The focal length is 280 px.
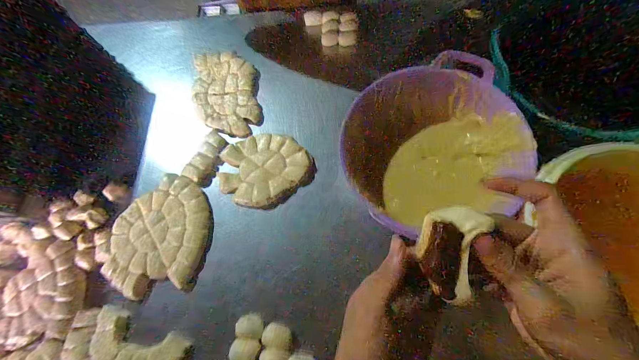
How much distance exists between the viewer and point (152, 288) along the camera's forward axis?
19.60 inches

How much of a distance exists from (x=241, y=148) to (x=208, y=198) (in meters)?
0.12

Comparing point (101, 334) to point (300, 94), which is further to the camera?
point (300, 94)

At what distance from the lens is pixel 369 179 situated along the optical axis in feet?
1.65

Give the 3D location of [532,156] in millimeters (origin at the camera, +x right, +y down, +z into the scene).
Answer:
(327, -35, 430)

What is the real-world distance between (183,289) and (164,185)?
20.2 centimetres

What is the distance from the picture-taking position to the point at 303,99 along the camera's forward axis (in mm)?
615

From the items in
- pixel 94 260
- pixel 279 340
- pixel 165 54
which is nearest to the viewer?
pixel 279 340

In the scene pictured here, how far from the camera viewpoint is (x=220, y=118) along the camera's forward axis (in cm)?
60.0

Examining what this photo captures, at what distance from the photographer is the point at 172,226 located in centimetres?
52.8

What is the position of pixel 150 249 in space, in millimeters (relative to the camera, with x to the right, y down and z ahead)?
(-306, 126, 506)

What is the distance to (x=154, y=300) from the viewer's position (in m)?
0.49

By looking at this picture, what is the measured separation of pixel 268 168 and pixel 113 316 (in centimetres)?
36.6

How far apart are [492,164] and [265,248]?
426mm

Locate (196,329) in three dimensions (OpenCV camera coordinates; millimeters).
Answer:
(-207, 252, 471)

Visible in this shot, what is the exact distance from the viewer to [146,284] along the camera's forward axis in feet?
1.63

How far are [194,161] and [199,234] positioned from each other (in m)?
0.15

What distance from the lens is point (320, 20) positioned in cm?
67.8

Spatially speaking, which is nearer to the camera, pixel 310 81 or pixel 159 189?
pixel 159 189

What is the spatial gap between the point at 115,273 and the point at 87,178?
0.20m

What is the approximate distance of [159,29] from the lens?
0.70 m

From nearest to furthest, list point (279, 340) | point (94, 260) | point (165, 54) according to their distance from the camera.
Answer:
1. point (279, 340)
2. point (94, 260)
3. point (165, 54)
